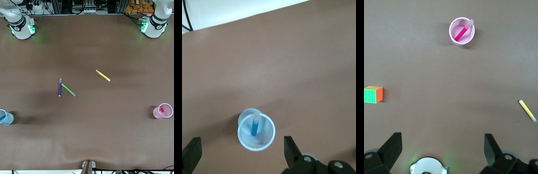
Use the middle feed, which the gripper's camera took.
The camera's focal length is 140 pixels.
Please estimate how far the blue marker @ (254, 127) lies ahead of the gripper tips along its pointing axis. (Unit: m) Roughly 0.196 m.
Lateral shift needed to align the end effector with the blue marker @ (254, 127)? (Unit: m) 0.018 m to the right.
